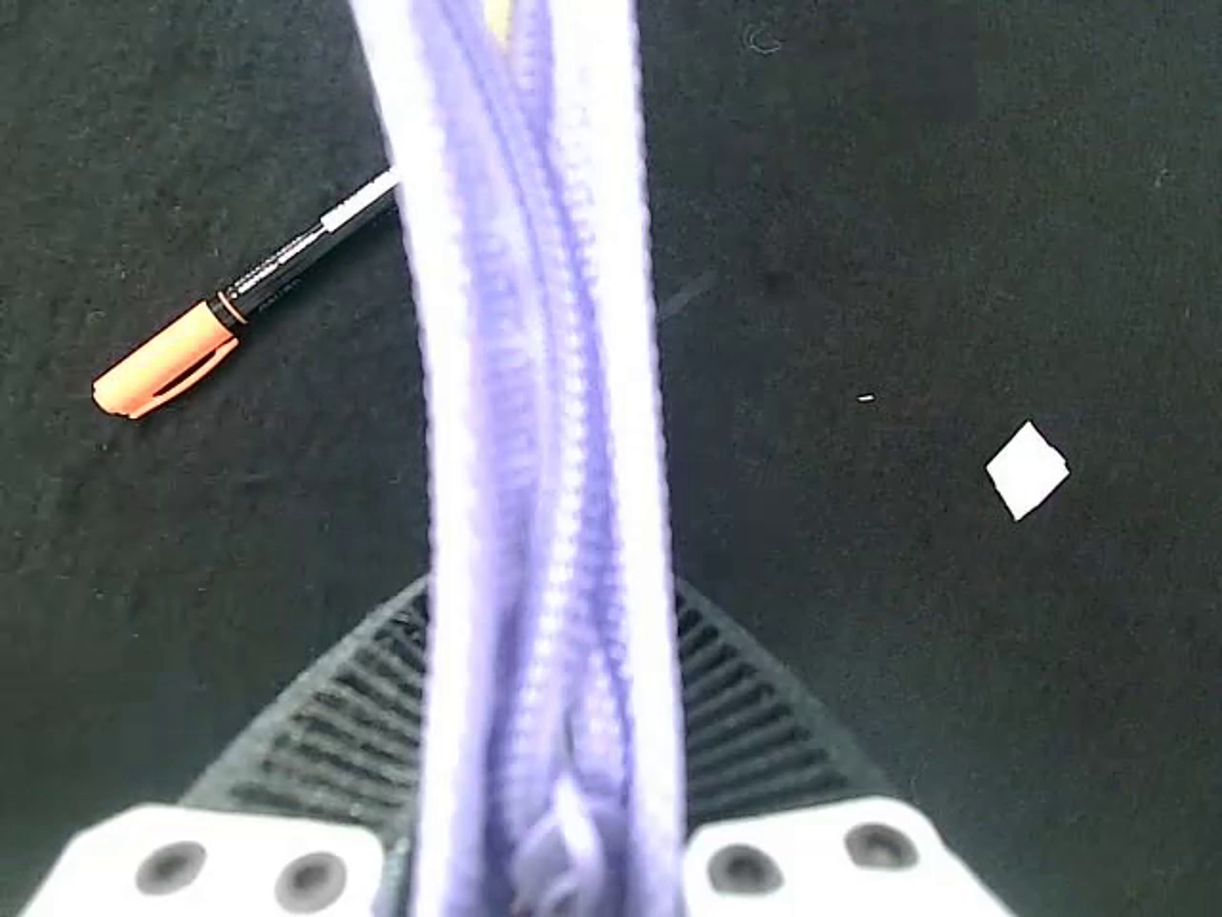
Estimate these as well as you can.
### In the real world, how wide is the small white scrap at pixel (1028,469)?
I'd put it at 2.1 cm.

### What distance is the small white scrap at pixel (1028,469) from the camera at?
Close to 26.5 cm.

